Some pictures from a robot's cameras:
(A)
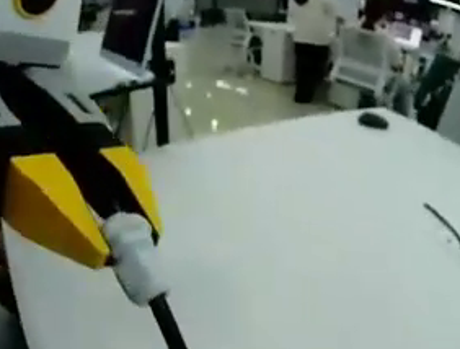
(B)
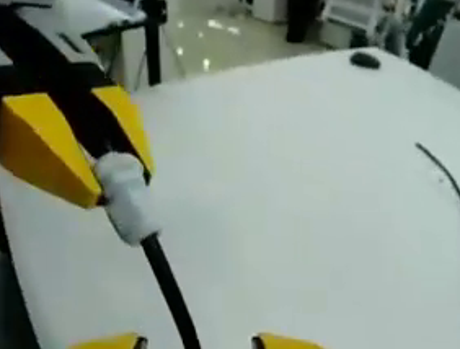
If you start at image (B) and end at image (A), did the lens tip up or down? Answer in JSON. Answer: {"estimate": "up"}
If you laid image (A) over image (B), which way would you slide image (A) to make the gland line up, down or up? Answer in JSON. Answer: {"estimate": "up"}
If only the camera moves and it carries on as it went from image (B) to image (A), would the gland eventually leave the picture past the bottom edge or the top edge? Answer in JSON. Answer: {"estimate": "the bottom edge"}
